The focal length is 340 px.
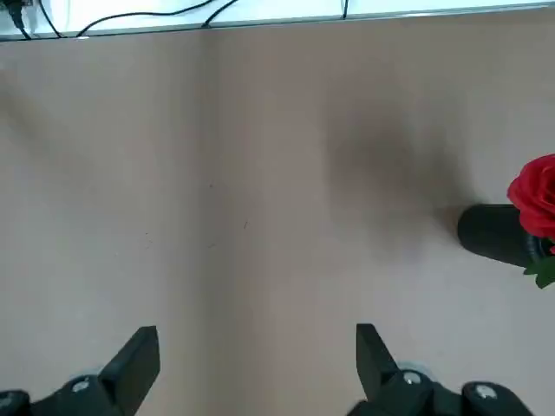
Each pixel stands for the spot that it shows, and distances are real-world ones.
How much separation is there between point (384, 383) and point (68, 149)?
727 mm

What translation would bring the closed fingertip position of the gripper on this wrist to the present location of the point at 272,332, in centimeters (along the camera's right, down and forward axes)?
(-0.3, 18.4, 49.4)

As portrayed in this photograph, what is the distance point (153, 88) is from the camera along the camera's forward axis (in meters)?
0.647

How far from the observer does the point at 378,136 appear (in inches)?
25.24

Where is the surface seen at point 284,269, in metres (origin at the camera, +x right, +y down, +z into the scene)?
(0.010, 0.117, 0.648)

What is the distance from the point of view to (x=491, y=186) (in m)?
0.639

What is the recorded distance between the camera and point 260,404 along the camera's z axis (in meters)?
0.652

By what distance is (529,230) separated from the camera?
334 millimetres

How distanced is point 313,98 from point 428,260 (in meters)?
0.382

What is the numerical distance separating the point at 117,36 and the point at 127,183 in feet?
0.939

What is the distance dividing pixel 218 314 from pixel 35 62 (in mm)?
606

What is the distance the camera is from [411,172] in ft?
2.103

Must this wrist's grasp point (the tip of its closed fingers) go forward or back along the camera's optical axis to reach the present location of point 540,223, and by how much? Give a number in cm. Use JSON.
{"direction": "forward", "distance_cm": 16.5}

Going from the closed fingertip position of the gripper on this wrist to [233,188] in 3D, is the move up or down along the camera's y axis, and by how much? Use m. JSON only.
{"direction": "up", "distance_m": 0.095}

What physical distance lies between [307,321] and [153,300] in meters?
0.301

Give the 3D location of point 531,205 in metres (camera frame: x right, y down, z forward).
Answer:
(0.246, -0.004, 0.325)

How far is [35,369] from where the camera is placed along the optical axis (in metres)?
0.656

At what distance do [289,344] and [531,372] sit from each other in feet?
1.535

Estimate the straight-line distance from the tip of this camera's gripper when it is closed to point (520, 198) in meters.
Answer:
0.317

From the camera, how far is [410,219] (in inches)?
25.29

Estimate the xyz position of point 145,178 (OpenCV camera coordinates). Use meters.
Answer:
(-0.259, -0.059, 0.650)

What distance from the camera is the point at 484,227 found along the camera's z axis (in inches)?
21.65
